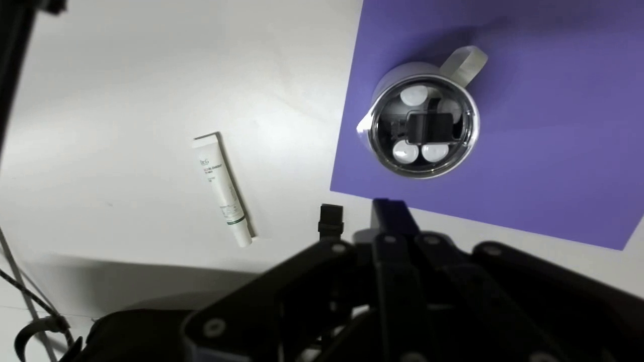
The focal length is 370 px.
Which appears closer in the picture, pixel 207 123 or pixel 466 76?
pixel 466 76

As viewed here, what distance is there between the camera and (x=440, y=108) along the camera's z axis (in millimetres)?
289

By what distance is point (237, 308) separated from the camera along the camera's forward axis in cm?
9.2

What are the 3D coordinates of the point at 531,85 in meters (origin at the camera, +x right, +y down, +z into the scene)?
(0.198, -0.093, 0.354)

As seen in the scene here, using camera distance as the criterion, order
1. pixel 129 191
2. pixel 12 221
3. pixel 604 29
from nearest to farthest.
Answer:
pixel 604 29 → pixel 129 191 → pixel 12 221

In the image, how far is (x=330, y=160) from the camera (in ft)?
1.362

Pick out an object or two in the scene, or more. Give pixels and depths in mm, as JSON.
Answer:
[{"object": "cup", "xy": [425, 126], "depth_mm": 289}, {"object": "purple sheet", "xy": [554, 171], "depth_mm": 383}]

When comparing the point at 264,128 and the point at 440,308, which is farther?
the point at 264,128

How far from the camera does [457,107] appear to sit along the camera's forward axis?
28.1 centimetres

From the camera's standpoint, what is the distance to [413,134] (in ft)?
0.957

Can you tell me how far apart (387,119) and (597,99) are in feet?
0.712

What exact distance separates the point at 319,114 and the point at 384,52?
91mm

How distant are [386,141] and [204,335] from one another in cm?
24.1

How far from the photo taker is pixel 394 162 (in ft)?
1.016

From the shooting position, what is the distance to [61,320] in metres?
0.590

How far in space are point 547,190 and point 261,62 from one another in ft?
1.082

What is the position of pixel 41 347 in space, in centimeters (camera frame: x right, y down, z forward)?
(-48.3, 28.1, 63.1)

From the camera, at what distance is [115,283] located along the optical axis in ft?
1.783
